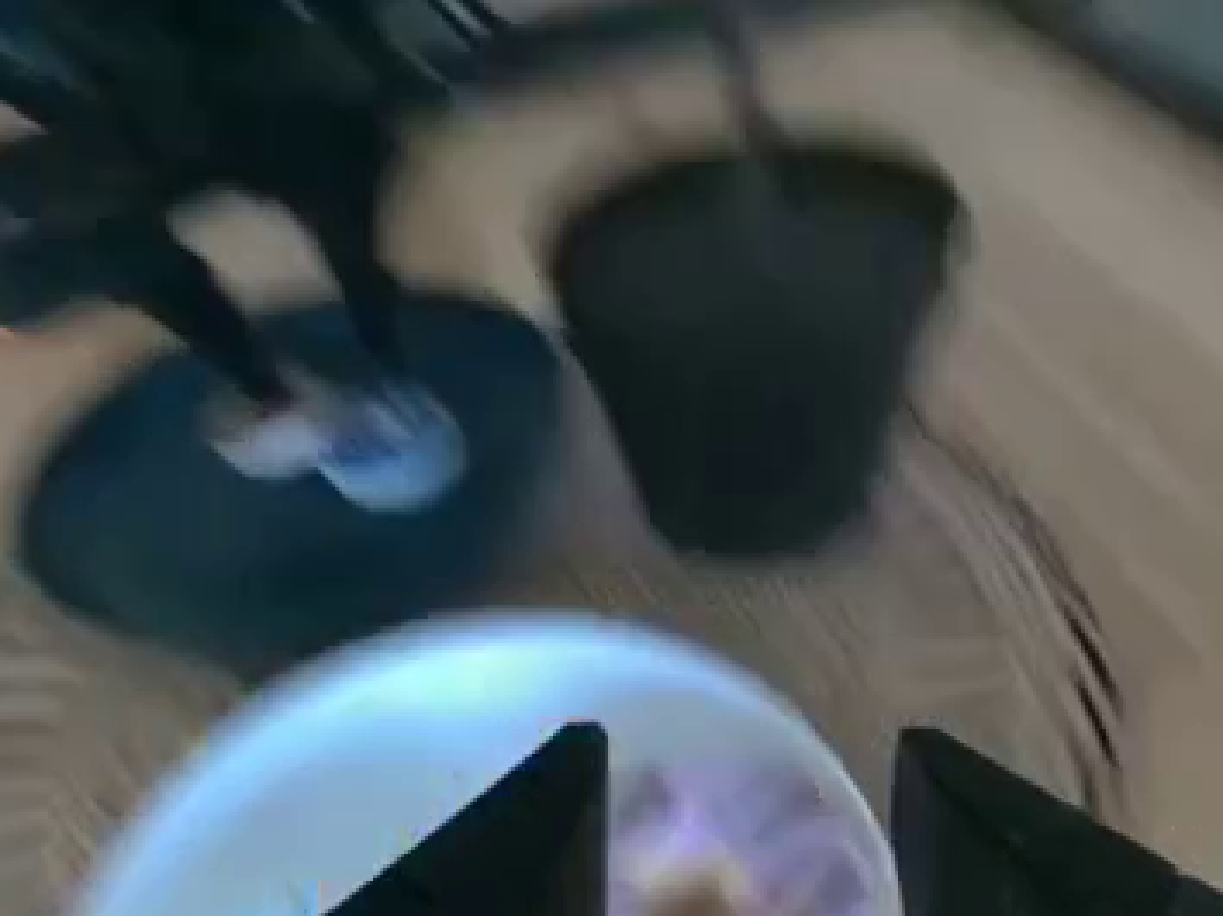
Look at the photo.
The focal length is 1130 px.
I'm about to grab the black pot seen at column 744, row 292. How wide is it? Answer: 9.1 cm.
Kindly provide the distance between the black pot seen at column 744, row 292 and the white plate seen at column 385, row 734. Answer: 16.1 cm.
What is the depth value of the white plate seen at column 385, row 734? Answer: 31.8 cm.
